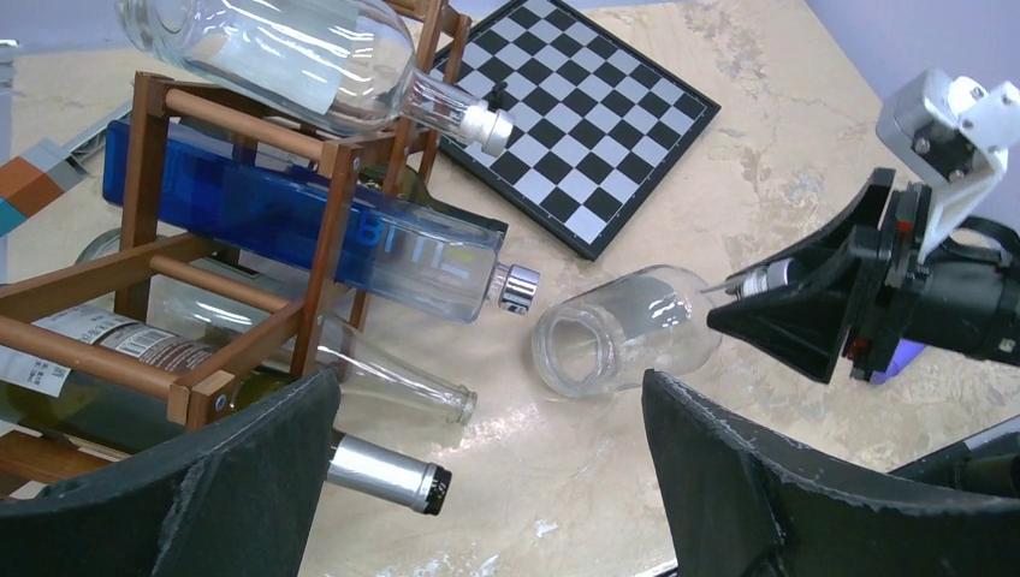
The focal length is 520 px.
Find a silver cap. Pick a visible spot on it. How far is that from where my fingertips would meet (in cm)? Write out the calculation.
Where the fingertips would meet: at (490, 378), depth ~ 14.8 cm
Silver cap: at (519, 291), depth ~ 36.9 cm
Ahead = object depth - fingertip depth = 36.9 - 14.8 = 22.1 cm
Right of the fingertips ~ 0.9 cm
Down from the fingertips ~ -2.5 cm
Distance = sqrt(ahead**2 + right**2 + down**2) = sqrt(22.1**2 + 0.9**2 + (-2.5)**2) = 22.3 cm
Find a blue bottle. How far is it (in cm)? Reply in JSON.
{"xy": [419, 261], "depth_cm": 35.8}
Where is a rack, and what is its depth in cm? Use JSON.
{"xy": [118, 273], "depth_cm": 30.4}
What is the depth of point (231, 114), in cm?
29.5
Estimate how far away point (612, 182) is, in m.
0.599
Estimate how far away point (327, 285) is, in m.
0.328
